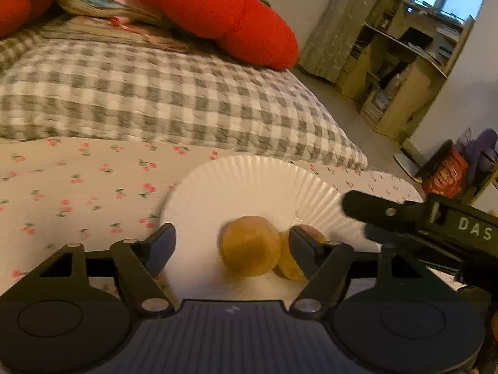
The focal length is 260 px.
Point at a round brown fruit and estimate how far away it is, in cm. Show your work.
Position in the image: (250, 242)
Opposite edges: (220, 246), (280, 246)
Apparent span = 280 - 220 = 60 px
Actual span ≈ 4.7 cm
Distance = focal length * actual span / apparent span = 260 * 4.7 / 60 = 20.4 cm
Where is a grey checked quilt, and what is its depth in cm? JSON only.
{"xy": [40, 88], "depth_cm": 21.4}
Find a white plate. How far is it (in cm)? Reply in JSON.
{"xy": [225, 190], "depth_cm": 23.9}
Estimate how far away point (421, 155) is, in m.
1.527
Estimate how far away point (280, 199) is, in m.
0.264
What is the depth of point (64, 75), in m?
0.232
